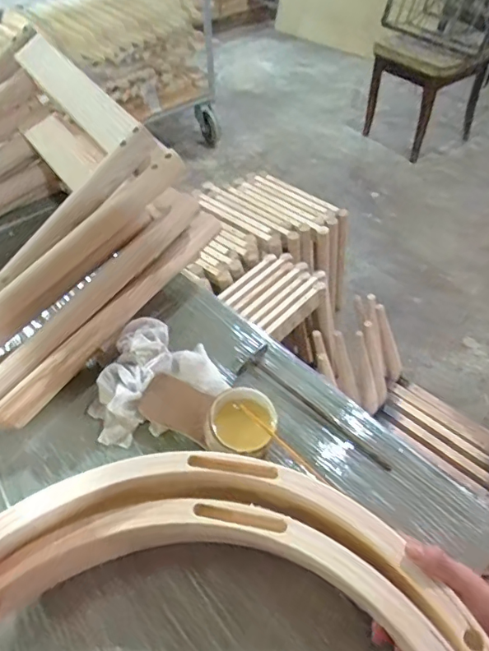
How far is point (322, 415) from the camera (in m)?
0.640
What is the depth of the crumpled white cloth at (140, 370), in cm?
65.0
